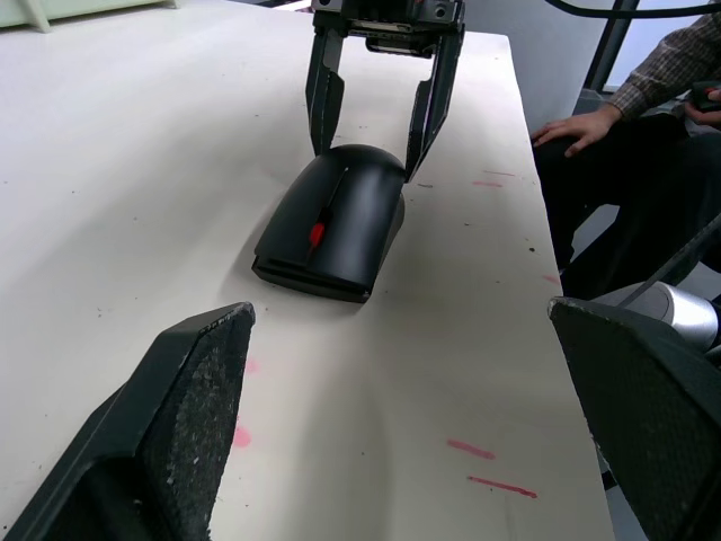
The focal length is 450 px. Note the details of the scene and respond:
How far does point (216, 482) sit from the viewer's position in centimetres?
7.9

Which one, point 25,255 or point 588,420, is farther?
point 25,255

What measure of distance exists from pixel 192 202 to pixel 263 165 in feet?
0.192

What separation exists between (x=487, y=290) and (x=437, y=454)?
9.2 cm

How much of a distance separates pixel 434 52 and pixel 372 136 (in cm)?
9.9

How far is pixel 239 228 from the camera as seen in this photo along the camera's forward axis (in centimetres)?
23.9

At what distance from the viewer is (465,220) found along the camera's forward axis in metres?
0.261

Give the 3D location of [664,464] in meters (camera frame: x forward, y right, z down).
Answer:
(0.067, 0.046, 0.029)

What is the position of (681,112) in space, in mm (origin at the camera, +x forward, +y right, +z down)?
(911, 662, -332)

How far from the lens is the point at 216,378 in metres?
0.078

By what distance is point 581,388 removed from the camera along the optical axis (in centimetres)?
9.1

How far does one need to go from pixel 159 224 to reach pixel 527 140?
288 mm

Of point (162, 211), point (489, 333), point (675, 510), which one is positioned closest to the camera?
point (675, 510)

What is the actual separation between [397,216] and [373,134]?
127mm

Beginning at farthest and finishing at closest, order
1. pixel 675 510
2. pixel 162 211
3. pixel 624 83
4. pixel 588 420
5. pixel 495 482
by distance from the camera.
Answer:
pixel 624 83
pixel 162 211
pixel 495 482
pixel 588 420
pixel 675 510

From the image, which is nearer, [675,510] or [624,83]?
[675,510]

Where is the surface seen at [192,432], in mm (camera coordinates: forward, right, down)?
(68, -26, 24)

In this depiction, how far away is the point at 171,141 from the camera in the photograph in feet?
1.040

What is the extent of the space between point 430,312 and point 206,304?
0.323 feet

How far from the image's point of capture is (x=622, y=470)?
7.8 centimetres

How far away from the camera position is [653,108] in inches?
36.49

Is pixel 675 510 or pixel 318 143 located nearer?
pixel 675 510

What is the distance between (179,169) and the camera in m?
0.285
